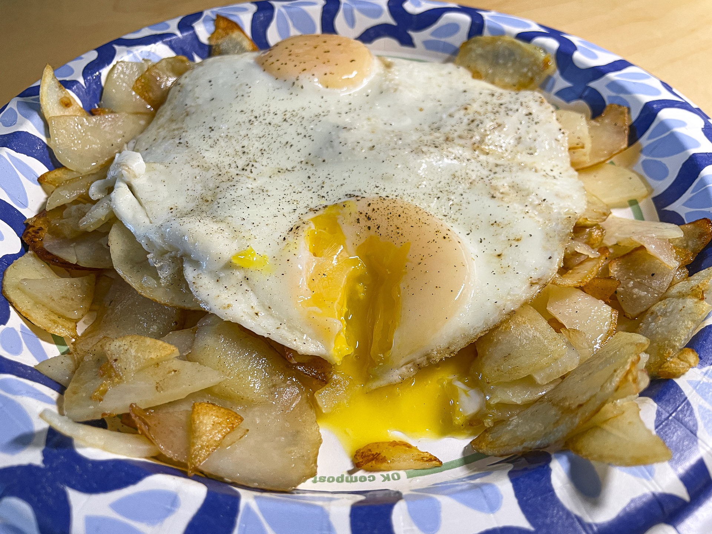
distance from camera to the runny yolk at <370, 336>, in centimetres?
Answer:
16.3 centimetres
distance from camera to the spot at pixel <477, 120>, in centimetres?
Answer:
18.6 centimetres
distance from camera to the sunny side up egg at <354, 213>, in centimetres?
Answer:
16.3 centimetres
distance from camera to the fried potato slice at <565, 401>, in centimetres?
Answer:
13.9 centimetres
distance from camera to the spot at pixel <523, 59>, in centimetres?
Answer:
21.9 centimetres
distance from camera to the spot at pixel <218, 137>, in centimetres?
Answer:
18.2 centimetres
